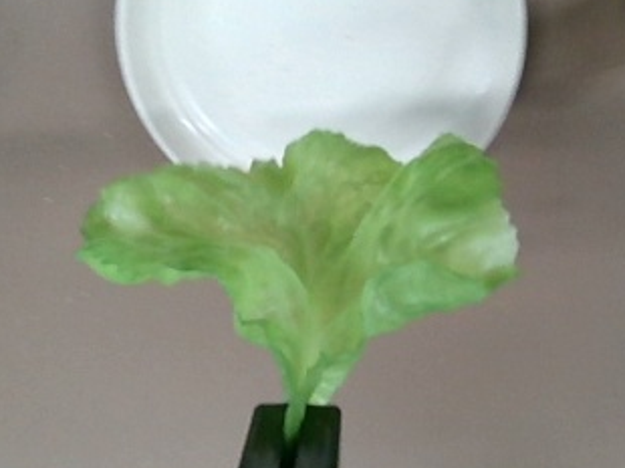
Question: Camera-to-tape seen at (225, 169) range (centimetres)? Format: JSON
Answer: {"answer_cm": null}

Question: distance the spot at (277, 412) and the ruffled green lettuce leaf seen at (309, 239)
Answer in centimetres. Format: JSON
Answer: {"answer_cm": 3.6}

